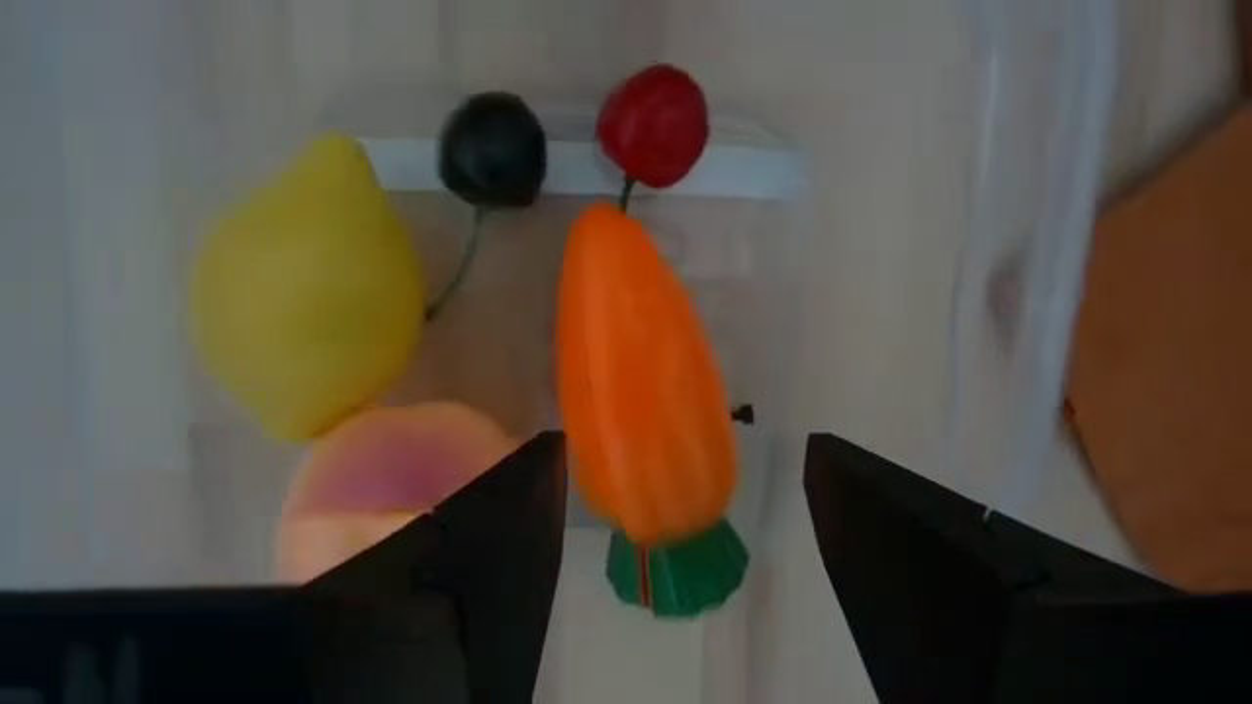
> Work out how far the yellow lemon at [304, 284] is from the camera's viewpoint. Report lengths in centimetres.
~11 centimetres
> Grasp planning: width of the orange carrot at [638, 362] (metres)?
~0.03 metres
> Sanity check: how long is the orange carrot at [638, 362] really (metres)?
~0.08 metres
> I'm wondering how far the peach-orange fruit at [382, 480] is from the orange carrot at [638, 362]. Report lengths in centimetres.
~5 centimetres
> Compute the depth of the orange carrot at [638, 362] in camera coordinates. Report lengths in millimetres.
~117 millimetres
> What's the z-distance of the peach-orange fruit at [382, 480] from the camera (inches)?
~5 inches
